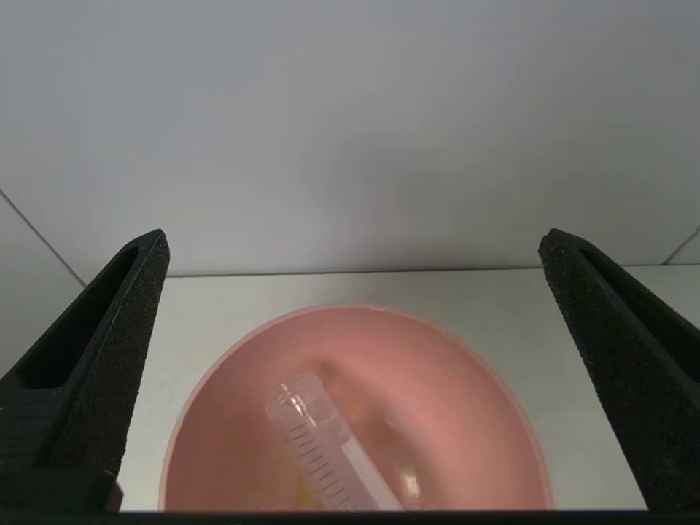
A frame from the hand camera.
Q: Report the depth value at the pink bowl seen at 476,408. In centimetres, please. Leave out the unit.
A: 21.6
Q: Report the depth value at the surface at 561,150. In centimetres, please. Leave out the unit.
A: 23.6
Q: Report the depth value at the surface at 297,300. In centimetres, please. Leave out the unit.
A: 30.8
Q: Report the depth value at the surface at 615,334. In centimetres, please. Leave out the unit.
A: 9.1
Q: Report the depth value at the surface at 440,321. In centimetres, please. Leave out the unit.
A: 29.9
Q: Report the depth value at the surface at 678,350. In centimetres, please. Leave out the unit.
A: 8.6
